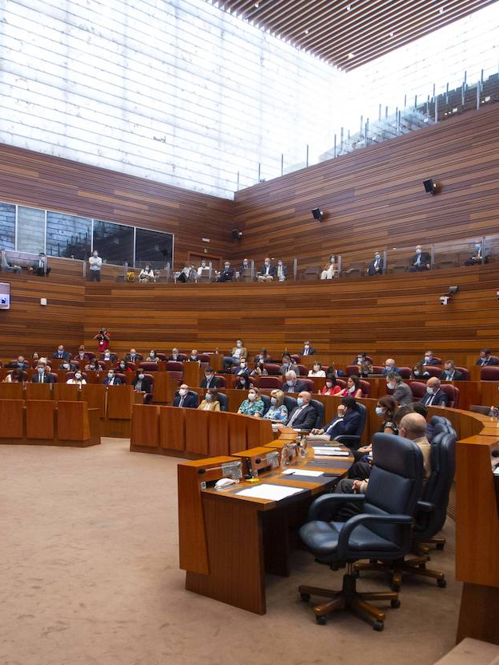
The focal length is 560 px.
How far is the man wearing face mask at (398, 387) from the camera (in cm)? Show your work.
Endpoints: (392, 372), (405, 405)
Physical span ≈ 34.7 cm
Span in pixels = √((405 - 392)² + (405 - 372)²) = 35 px
Depth = focal length × physical span / span in pixels = 560 × 34.7 / 35 = 555.2 cm
